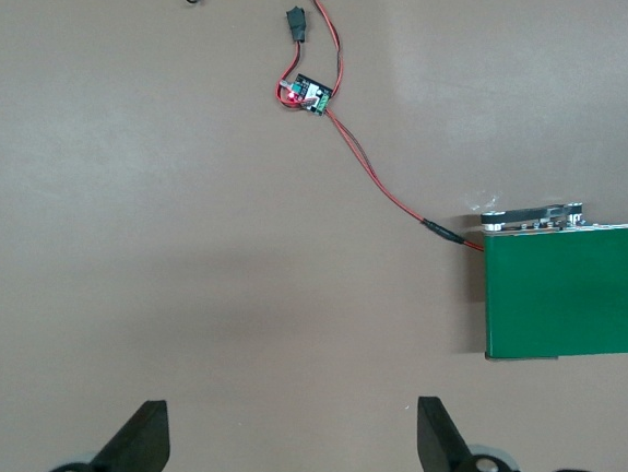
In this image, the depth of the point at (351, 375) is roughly 0.596 m.
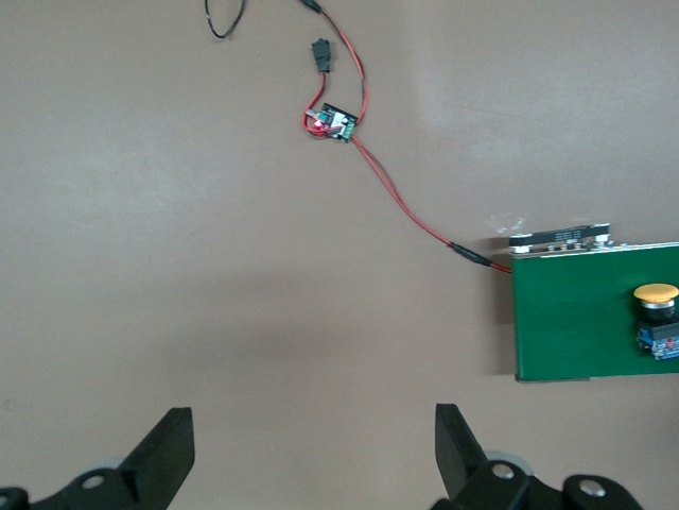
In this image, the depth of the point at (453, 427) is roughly 0.129 m.
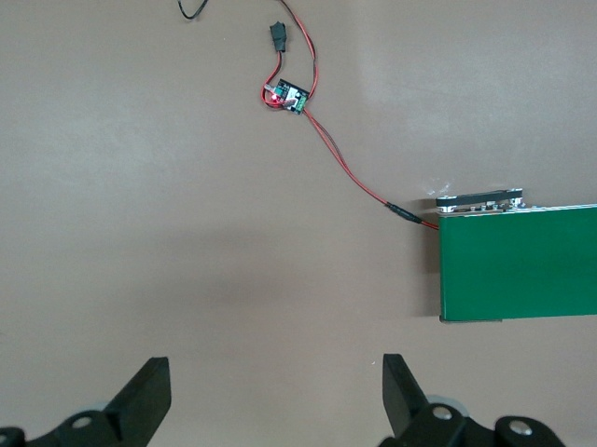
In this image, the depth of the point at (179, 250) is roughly 0.602 m.
